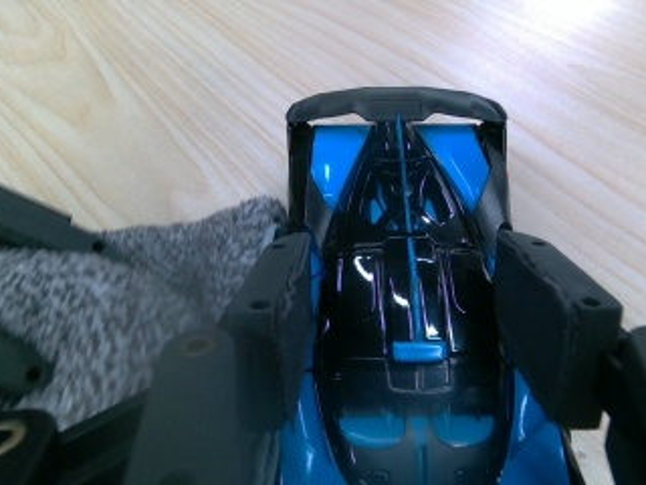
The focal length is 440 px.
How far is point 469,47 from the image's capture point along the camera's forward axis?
0.203 metres

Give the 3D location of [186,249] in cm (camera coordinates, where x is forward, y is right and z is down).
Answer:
(11.4, -3.4, 0.2)

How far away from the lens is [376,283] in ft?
0.288

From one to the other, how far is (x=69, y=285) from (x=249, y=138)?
0.344ft

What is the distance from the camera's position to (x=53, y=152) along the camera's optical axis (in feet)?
0.618

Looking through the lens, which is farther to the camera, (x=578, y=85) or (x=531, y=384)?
(x=578, y=85)

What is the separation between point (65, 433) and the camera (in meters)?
0.060

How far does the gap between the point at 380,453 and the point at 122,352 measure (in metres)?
0.052

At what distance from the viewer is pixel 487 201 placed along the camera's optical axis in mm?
103

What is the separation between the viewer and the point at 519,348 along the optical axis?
78 mm

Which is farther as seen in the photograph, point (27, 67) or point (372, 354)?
point (27, 67)

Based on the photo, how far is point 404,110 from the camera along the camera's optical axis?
0.415 feet

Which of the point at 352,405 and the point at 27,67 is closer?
the point at 352,405

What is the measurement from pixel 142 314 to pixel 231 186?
85 mm

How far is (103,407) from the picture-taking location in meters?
0.081

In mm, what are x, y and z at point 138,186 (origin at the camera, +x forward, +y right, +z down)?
(173, -69, -21)

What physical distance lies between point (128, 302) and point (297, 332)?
0.038 meters

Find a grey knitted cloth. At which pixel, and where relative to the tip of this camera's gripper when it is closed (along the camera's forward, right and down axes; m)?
(69, 304), offset (-0.019, -0.070, 0.006)
